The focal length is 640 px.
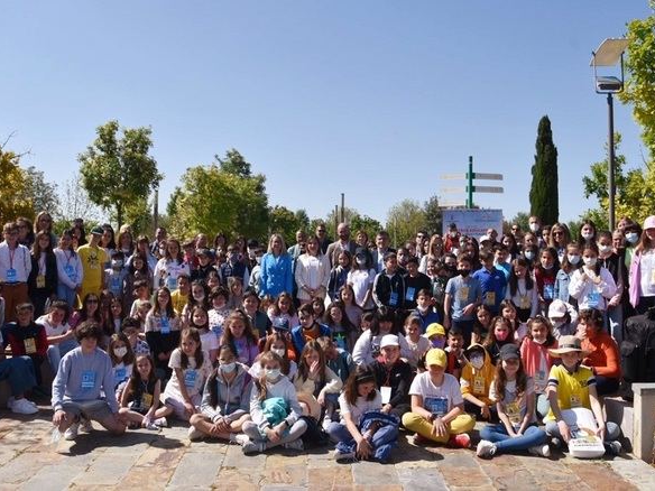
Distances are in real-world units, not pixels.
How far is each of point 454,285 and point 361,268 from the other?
1.42 m

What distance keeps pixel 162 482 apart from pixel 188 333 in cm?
202

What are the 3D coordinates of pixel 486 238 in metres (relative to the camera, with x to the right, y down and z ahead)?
(2.29, -0.10, 9.25)

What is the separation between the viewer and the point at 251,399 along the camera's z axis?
21.3ft

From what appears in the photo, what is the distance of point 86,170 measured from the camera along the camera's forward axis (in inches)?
994

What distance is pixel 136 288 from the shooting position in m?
8.74

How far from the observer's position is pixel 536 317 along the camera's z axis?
7.11m

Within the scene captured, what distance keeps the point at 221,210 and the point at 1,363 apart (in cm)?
3443

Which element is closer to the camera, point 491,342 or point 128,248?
point 491,342

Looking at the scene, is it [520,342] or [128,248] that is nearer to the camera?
[520,342]

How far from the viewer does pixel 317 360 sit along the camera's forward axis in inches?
274

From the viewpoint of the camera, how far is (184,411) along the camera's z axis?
6.89 m

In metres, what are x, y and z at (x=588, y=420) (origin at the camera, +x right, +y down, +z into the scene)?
(2.52, 1.70, 6.22)

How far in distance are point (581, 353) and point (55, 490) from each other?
5.02 meters

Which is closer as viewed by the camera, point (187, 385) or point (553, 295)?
point (187, 385)

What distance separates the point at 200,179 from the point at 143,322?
109ft

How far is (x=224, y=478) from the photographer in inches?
210

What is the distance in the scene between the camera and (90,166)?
995 inches

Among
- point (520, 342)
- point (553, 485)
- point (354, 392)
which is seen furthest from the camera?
point (520, 342)

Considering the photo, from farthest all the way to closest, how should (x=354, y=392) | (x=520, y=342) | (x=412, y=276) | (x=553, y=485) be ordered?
(x=412, y=276) > (x=520, y=342) > (x=354, y=392) > (x=553, y=485)

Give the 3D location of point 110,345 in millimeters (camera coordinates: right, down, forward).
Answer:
(-2490, 1151, 7275)

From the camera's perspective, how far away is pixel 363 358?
24.9 ft

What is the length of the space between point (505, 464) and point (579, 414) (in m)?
1.07
